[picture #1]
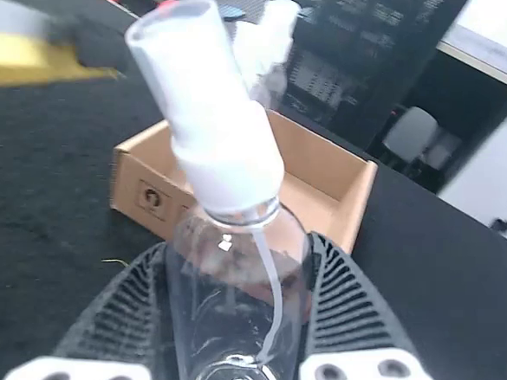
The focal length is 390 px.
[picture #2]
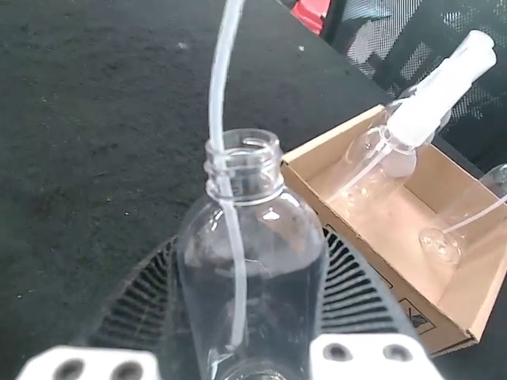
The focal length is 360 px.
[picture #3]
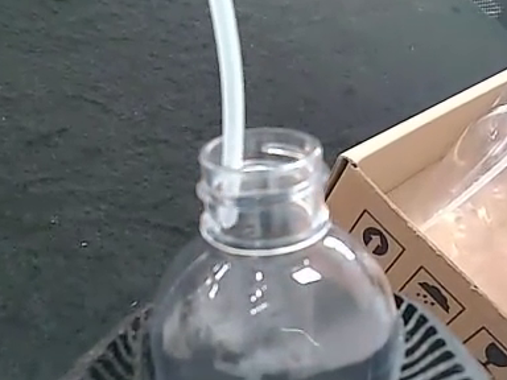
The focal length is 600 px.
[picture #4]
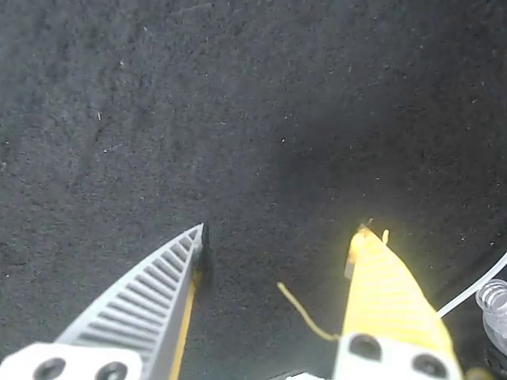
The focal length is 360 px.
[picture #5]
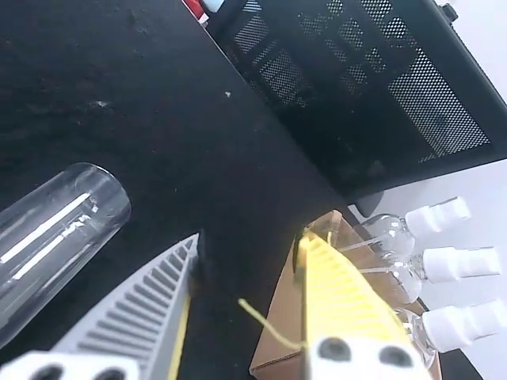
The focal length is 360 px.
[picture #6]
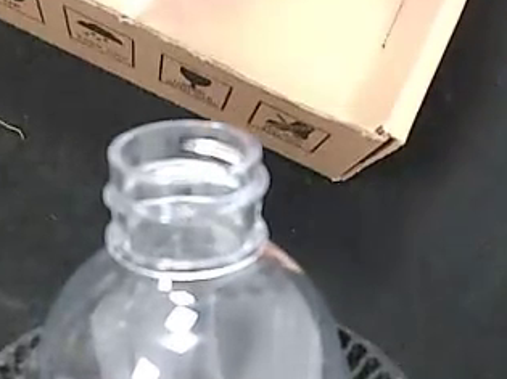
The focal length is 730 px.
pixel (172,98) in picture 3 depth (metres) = 0.31
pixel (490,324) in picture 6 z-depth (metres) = 0.26
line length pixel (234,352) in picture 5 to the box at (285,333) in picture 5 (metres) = 0.04
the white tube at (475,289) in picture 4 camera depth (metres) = 0.18
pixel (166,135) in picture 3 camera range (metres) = 0.29
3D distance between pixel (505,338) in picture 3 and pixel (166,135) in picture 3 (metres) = 0.18
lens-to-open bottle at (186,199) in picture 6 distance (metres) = 0.12
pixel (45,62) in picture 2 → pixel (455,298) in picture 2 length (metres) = 0.37
